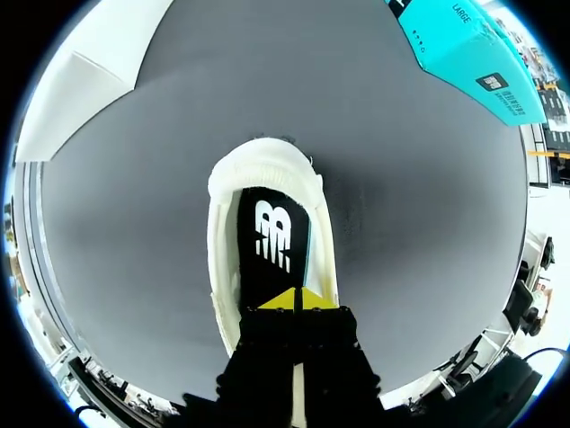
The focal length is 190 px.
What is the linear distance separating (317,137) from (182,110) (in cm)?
15.2

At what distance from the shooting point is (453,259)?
0.20 metres

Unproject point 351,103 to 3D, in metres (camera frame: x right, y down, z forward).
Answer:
(0.069, -0.120, 0.170)

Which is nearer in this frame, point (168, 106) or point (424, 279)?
point (168, 106)

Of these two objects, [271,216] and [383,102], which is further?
[383,102]

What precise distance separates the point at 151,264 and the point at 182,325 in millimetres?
95

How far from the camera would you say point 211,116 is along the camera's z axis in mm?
167

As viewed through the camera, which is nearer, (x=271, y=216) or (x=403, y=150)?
(x=271, y=216)

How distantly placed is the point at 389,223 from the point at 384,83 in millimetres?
174

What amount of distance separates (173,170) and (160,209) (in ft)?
0.15

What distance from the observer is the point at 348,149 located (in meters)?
0.18

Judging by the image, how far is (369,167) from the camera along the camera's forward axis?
0.18m

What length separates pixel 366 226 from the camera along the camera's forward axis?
0.620 feet

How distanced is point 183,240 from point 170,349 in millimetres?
210

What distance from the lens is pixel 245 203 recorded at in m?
0.15

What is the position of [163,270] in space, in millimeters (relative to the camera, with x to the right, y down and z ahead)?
(-149, 66, 187)

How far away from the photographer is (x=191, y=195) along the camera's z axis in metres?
0.18

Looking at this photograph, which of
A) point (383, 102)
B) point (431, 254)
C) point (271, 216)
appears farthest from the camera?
point (431, 254)

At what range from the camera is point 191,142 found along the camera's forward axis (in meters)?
0.17

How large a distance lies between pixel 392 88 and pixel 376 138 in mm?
82

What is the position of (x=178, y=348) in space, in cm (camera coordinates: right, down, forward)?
(-17.5, 20.9, 20.7)

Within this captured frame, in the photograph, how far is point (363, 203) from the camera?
7.31 inches

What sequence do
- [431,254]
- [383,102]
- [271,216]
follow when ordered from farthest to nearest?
[431,254], [383,102], [271,216]
